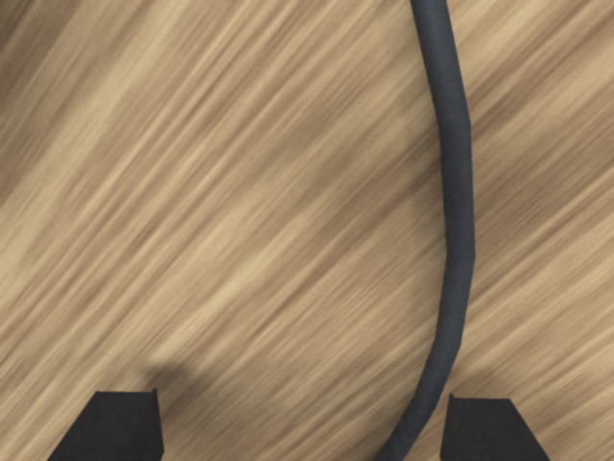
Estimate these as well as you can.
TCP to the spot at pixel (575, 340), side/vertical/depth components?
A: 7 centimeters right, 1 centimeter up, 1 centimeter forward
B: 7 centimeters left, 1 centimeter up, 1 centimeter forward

A

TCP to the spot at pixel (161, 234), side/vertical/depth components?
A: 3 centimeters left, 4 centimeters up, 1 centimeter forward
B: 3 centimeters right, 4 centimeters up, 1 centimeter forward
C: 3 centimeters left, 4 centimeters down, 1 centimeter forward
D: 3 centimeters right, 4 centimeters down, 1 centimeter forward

A

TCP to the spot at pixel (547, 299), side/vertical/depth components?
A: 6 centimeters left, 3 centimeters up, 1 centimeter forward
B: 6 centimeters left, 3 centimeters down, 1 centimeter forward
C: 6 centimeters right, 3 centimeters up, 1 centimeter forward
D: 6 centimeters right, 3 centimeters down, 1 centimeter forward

C

